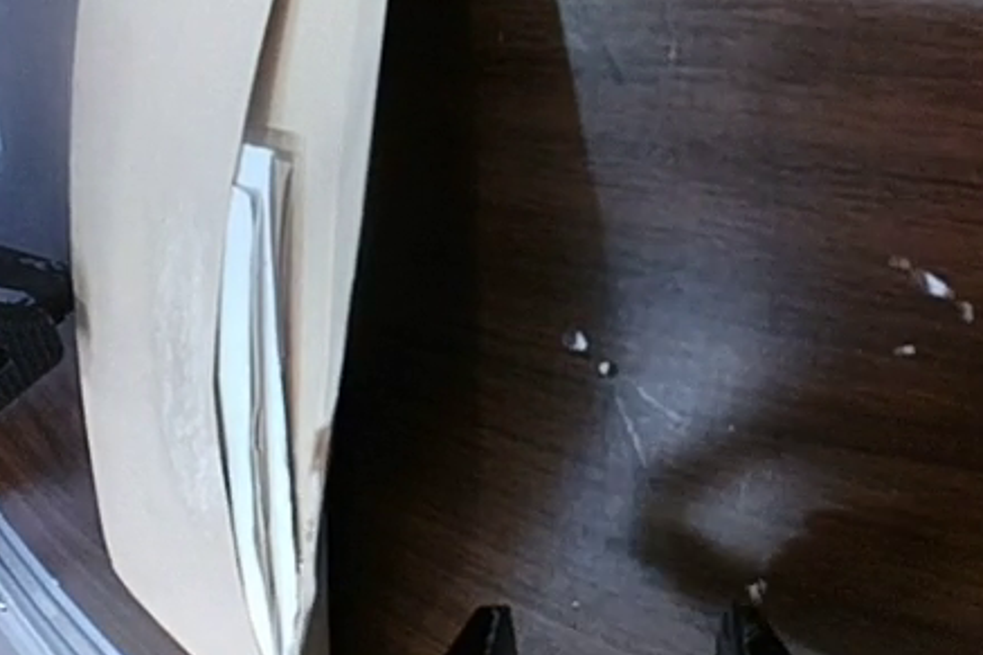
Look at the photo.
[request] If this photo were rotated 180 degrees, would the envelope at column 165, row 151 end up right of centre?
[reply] yes
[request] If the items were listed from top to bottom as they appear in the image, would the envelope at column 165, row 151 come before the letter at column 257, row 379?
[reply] yes
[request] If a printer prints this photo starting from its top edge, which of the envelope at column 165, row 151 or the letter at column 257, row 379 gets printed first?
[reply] the envelope
